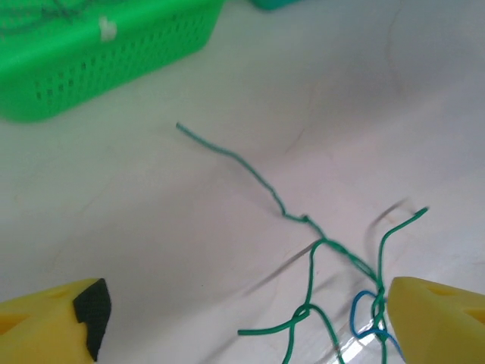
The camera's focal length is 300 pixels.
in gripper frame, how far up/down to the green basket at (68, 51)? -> 0.067m up
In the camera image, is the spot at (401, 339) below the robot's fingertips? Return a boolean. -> True
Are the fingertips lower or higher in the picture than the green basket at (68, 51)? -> Lower
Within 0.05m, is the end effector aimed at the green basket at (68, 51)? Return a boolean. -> False
